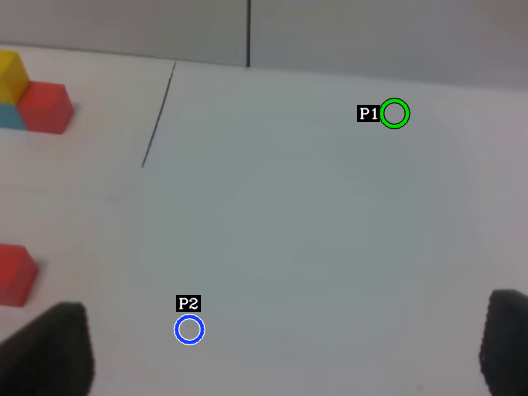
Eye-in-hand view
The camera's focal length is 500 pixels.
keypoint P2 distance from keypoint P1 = 0.36 m
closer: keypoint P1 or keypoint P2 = keypoint P2
